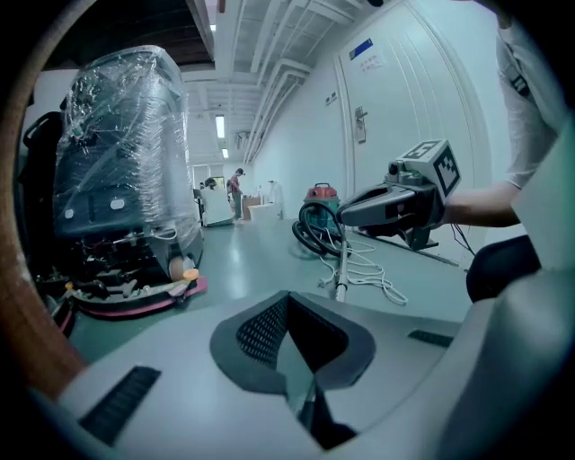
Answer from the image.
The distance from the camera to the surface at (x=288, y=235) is 128 centimeters.
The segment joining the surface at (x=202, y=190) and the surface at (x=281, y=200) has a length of 175 centimeters.
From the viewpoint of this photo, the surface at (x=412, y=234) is 17 centimeters away.
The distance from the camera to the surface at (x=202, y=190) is 182 centimeters.
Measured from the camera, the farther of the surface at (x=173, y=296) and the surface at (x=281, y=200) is the surface at (x=281, y=200).
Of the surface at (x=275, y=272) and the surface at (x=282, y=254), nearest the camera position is the surface at (x=275, y=272).
